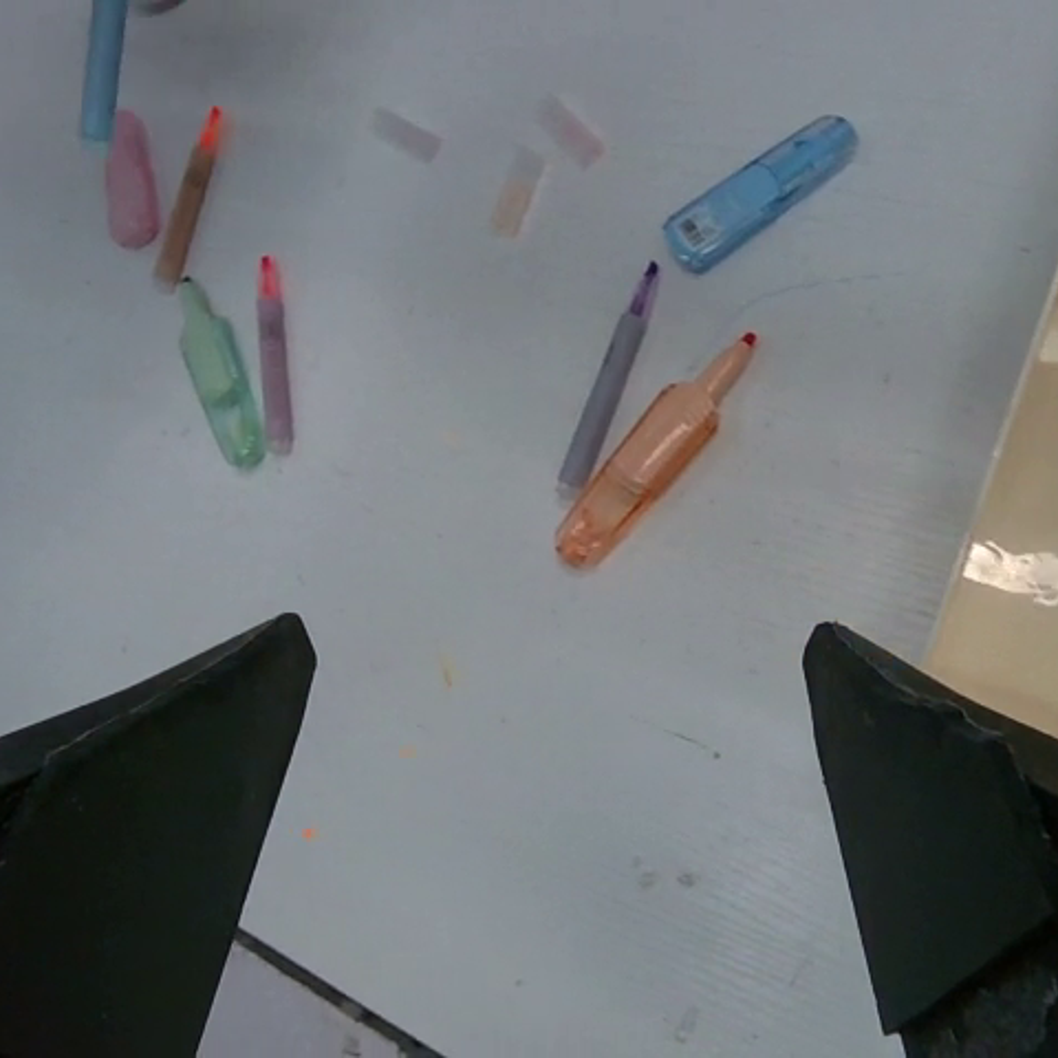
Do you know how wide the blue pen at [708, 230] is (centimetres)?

It's about 2.5 cm across.

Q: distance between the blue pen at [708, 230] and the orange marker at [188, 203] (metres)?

Looks like 0.292 m.

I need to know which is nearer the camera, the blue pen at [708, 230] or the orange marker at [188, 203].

Going with the blue pen.

